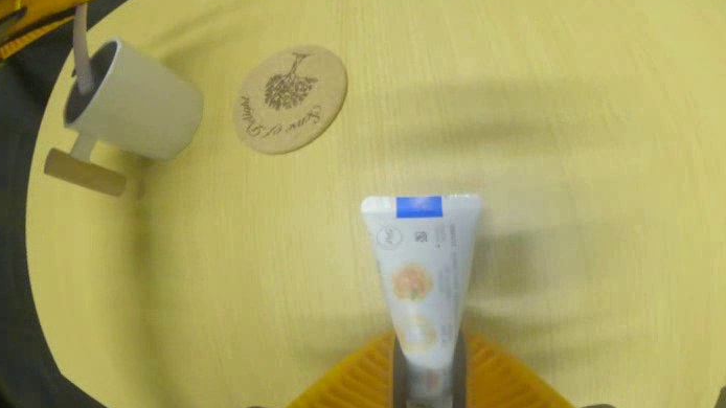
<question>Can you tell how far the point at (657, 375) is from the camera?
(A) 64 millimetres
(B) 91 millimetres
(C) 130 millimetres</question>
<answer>(C)</answer>
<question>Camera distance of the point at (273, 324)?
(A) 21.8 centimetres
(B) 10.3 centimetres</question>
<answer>(A)</answer>
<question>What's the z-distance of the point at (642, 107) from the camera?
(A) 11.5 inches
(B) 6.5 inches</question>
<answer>(B)</answer>
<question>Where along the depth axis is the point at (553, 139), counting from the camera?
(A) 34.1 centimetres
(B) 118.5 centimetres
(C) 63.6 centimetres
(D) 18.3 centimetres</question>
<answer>(D)</answer>
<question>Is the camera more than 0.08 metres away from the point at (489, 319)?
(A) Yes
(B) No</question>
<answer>(A)</answer>
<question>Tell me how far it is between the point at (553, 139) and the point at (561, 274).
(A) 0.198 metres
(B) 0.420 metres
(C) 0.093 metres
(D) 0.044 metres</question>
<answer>(C)</answer>
